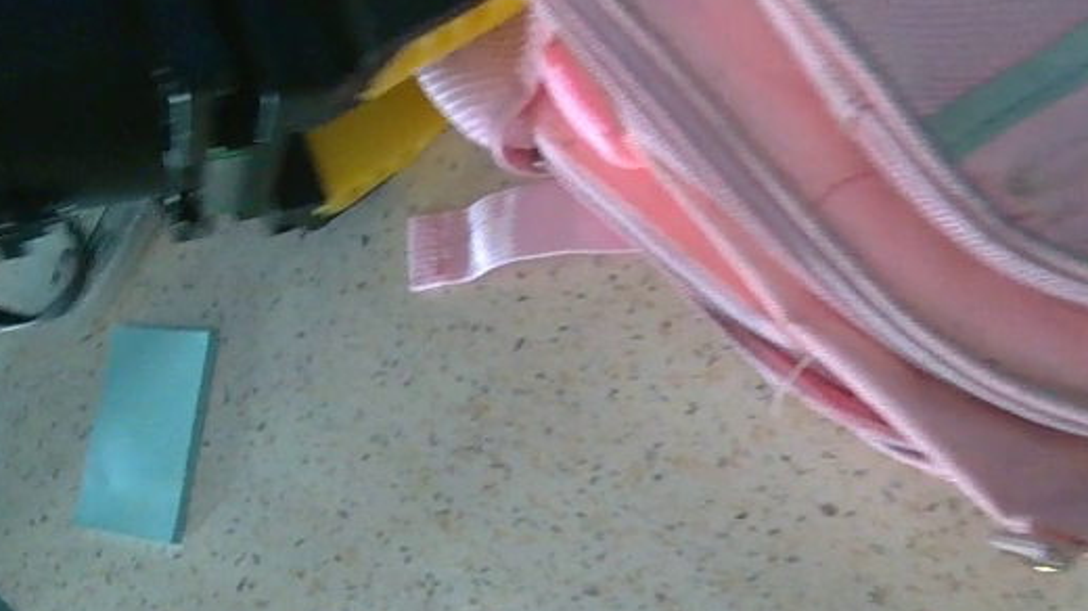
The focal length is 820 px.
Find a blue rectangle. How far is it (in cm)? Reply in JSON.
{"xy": [153, 394], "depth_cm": 30.0}
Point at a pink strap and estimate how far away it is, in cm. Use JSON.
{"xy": [534, 220], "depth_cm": 25.4}
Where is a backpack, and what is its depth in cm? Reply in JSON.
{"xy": [940, 116], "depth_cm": 14.3}
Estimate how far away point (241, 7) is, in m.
0.16
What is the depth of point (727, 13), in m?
0.17
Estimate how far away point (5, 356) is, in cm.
34.0
